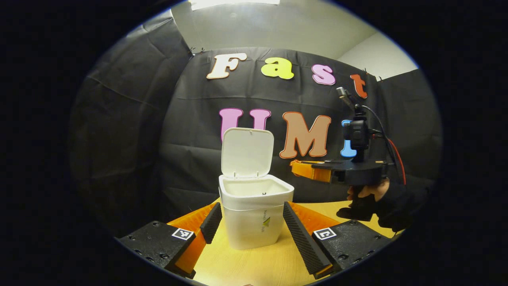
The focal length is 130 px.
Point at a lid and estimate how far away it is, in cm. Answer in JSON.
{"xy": [247, 142], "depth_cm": 43.7}
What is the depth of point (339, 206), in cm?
56.1
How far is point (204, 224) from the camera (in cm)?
8.8
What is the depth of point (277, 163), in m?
0.735
